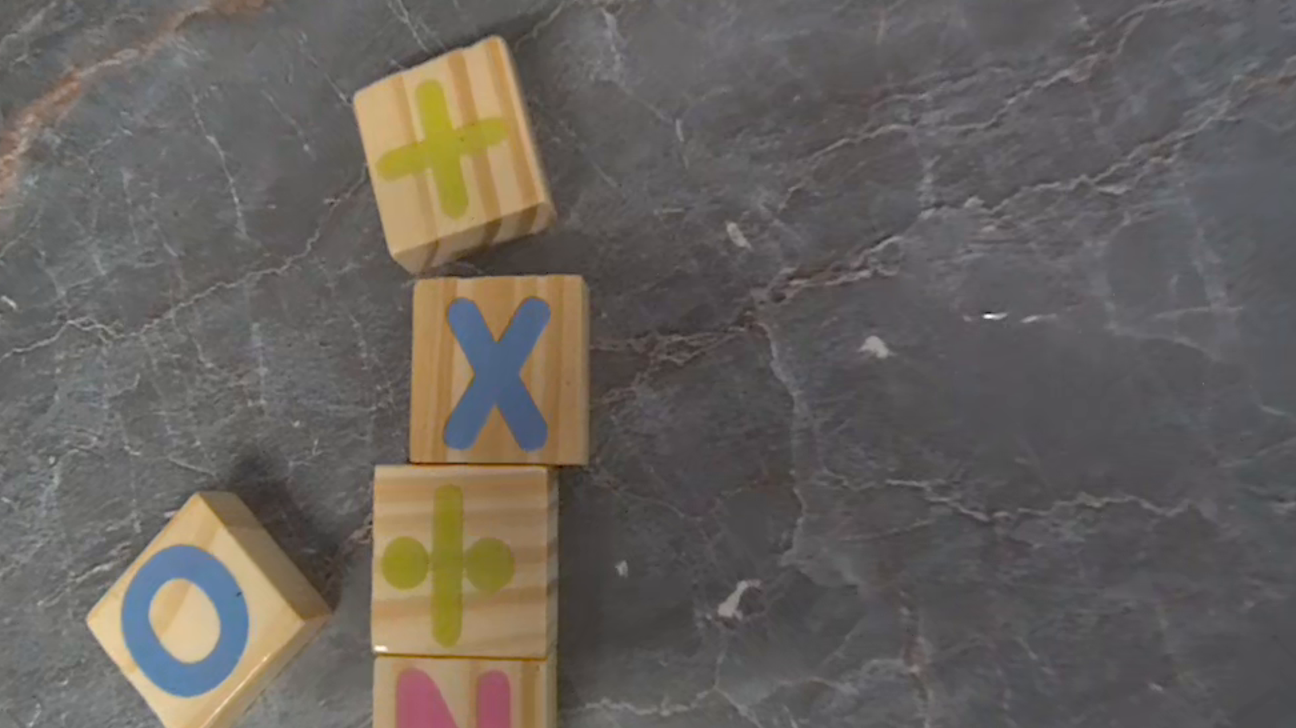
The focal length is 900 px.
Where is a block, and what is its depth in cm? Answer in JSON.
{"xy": [211, 610], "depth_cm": 15.6}
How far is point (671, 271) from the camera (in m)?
0.164
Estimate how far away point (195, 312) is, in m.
0.179
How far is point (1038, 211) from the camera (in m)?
0.154
